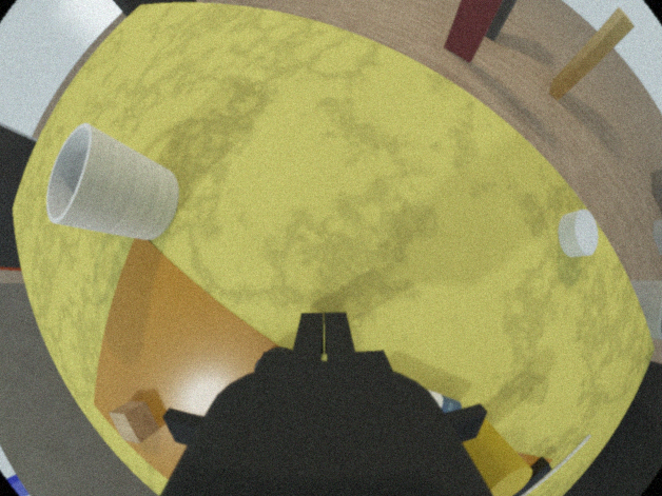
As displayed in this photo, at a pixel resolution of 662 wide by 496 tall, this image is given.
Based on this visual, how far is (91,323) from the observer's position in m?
0.178

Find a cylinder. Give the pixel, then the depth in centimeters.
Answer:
[495,459], 9.0 centimeters

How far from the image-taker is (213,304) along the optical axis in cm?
16.7

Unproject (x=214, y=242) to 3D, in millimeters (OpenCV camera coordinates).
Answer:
(-87, -4, 172)

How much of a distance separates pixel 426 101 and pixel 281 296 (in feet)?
0.624

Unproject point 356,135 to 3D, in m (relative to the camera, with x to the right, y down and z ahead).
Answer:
(0.019, -0.084, 0.170)

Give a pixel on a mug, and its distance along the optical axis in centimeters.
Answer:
(110, 187), 10.5 centimeters

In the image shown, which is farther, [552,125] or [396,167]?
[552,125]

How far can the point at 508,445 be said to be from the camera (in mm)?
98

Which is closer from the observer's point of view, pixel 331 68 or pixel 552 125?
pixel 331 68

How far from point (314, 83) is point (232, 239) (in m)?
0.145

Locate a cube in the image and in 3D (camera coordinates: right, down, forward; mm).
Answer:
(134, 421), at (-183, 163, 138)

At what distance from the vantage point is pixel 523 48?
865mm

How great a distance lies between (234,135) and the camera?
0.586 ft

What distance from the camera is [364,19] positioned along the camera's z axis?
94.3 cm

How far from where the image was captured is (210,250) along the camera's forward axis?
0.172m

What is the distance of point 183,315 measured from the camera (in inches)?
6.60

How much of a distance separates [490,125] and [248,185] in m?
0.207

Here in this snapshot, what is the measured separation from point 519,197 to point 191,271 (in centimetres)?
26.7

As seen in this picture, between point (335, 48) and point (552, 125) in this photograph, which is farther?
point (552, 125)
